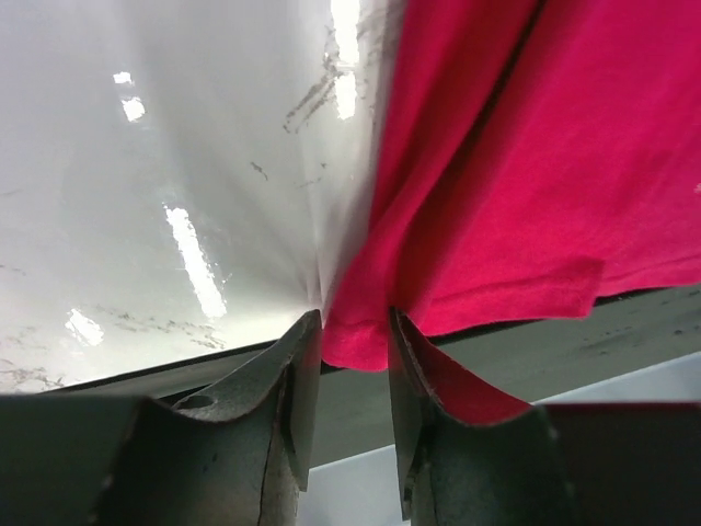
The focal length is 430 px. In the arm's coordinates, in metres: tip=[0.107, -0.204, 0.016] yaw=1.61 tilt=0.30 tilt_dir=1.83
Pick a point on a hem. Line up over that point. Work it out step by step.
Hem: at (353, 342)
Spot straight below the gripper: (349, 312)
Error right in the image ~ 0.000 m
Error up in the image ~ -0.015 m
Image right, in the arm's axes = (cos(yaw), sin(yaw)) = (cos(1.61), sin(1.61)) = (-0.039, 0.999)
Image up, in the arm's axes = (-sin(yaw), cos(yaw)) = (-0.999, -0.039)
Move = error right * image right + error up * image up = 0.000 * (-0.039, 0.999) + (-0.015) * (-0.999, -0.039) = (0.015, 0.001) m
Target = tip + move = (0.107, -0.204) + (0.015, 0.001) = (0.122, -0.203) m
Length of the move = sqrt(0.015**2 + 0.001**2) = 0.015 m
Lined up before moving (within 0.02 m)? 0.015 < 0.02, so yes
